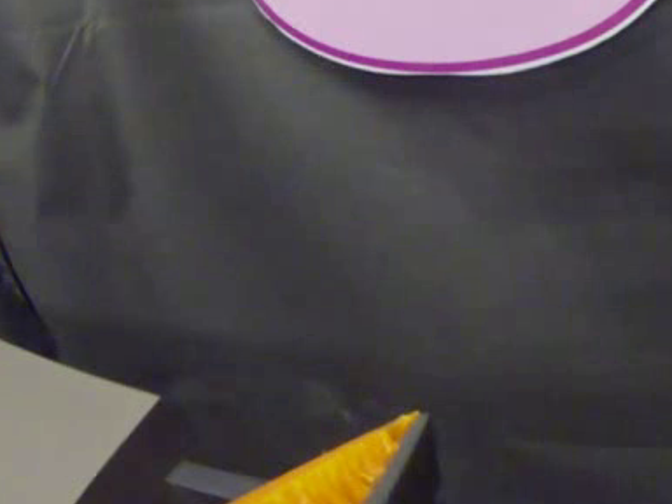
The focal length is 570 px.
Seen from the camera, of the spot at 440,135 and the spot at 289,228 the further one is the spot at 289,228.
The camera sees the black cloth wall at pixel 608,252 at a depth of 29.5 cm.
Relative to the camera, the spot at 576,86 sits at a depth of 25.2 cm.
